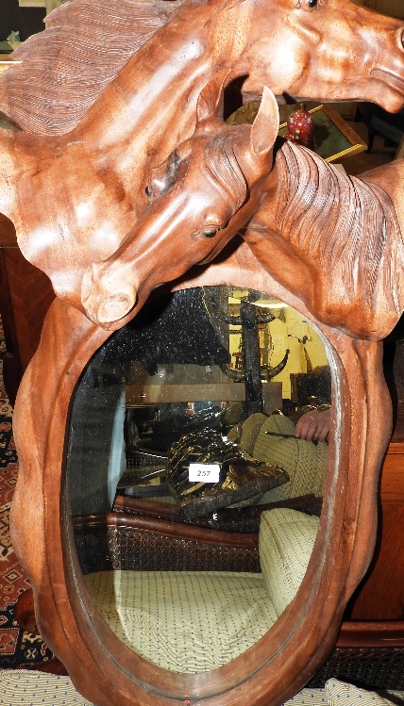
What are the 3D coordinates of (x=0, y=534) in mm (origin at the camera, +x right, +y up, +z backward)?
(-536, -484, -1704)

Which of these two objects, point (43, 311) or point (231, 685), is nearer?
point (231, 685)

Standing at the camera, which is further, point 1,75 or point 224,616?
point 224,616

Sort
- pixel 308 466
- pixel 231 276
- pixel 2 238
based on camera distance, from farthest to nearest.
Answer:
pixel 2 238, pixel 308 466, pixel 231 276

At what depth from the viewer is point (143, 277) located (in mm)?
469

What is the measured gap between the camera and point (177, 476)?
31.9 inches

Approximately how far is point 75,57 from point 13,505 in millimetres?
466

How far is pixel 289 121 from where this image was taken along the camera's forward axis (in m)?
1.88

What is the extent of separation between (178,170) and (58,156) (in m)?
0.12

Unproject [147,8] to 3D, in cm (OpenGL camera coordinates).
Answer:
(-4, 27, -50)

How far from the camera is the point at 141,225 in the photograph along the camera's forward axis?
47cm

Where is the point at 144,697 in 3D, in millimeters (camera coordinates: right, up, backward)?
(-72, -433, -805)

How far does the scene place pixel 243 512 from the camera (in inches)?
32.7

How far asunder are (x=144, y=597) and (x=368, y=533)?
315 millimetres

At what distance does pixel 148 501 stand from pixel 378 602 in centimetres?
38

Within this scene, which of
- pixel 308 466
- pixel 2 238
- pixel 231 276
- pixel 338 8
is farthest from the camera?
pixel 2 238

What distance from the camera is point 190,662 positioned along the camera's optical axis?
853 mm

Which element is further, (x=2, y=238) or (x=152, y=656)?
(x=2, y=238)

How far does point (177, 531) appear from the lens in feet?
2.81

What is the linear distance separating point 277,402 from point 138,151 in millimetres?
354

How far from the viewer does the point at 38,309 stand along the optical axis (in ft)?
5.28

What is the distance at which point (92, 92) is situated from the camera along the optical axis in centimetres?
53

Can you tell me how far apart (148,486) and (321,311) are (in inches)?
13.9
